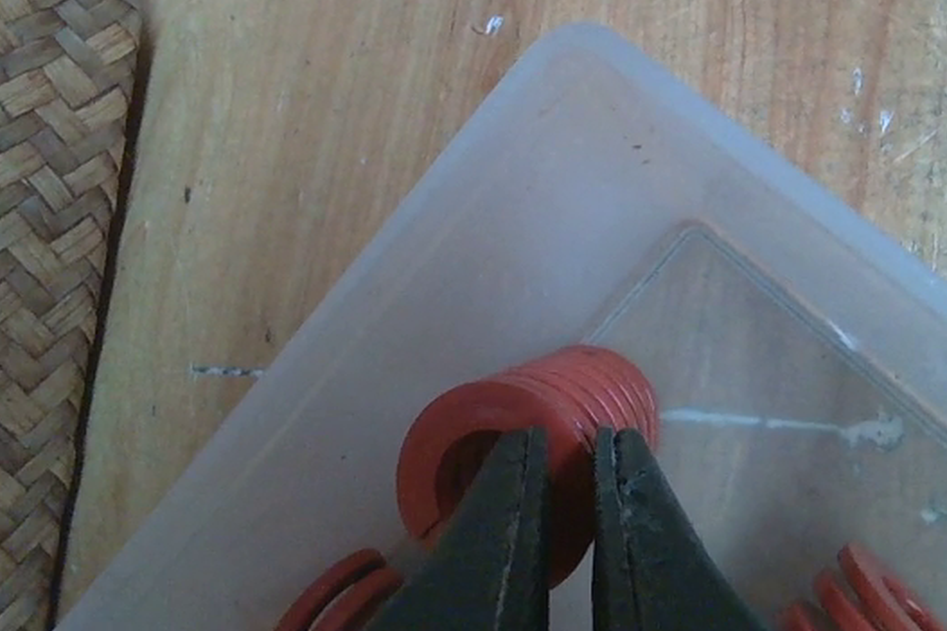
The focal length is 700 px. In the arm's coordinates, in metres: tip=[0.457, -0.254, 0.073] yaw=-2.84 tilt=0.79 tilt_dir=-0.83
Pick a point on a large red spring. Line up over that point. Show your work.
Large red spring: at (539, 398)
Spot straight below the gripper: (572, 460)
Error right in the image ≈ 0.000 m
Error up in the image ≈ 0.009 m
Image right, in the arm's axes = (cos(yaw), sin(yaw)) = (cos(-2.84), sin(-2.84)) = (-0.955, -0.297)
Image up, in the arm's axes = (-sin(yaw), cos(yaw)) = (0.297, -0.955)
Move = error right × image right + error up × image up = 0.000 × (-0.955, -0.297) + 0.009 × (0.297, -0.955) = (0.003, -0.009) m
Target = tip + move = (0.457, -0.254) + (0.003, -0.009) = (0.460, -0.263) m
Distance to move = √(0.003² + (-0.009)²) = 0.009 m
Lined up before moving (within 0.02 m)? 0.009 < 0.02, so yes
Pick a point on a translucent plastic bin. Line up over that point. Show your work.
Translucent plastic bin: at (520, 169)
Spot straight below the gripper: (572, 460)
Error right in the image ≈ -0.002 m
Error up in the image ≈ 0.038 m
Image right, in the arm's axes = (cos(yaw), sin(yaw)) = (cos(-2.84), sin(-2.84)) = (-0.955, -0.297)
Image up, in the arm's axes = (-sin(yaw), cos(yaw)) = (0.297, -0.955)
Move = error right × image right + error up × image up = -0.002 × (-0.955, -0.297) + 0.038 × (0.297, -0.955) = (0.013, -0.036) m
Target = tip + move = (0.457, -0.254) + (0.013, -0.036) = (0.470, -0.290) m
Distance to move = √(0.013² + (-0.036)²) = 0.038 m
Lined up before moving (within 0.02 m)? 0.038 ≥ 0.02, so no
